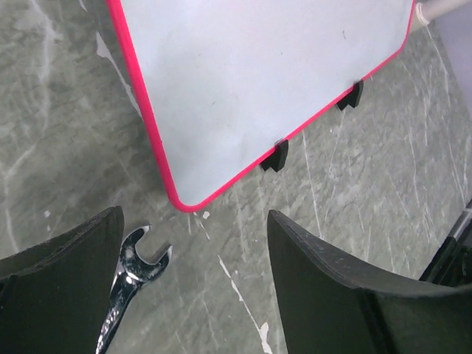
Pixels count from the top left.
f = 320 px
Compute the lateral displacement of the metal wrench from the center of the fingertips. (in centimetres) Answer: Left 4.6 cm
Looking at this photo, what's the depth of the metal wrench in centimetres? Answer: 24.4 cm
